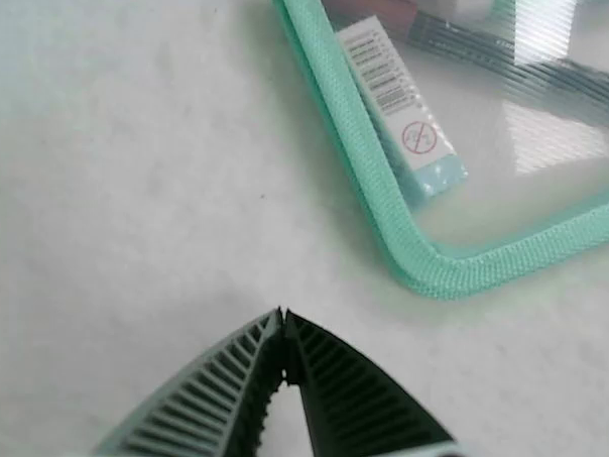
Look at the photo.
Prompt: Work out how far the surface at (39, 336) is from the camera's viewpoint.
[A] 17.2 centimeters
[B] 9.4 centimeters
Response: [A]

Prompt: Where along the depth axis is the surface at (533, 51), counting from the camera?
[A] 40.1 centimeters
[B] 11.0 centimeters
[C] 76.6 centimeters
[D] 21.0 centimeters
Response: [D]

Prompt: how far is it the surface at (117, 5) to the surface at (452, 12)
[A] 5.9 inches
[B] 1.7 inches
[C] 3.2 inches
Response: [A]

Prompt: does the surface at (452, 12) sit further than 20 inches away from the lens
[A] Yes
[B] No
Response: [B]

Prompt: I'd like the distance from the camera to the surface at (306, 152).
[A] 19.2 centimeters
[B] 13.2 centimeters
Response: [A]

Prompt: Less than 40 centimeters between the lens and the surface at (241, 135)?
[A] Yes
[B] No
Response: [A]

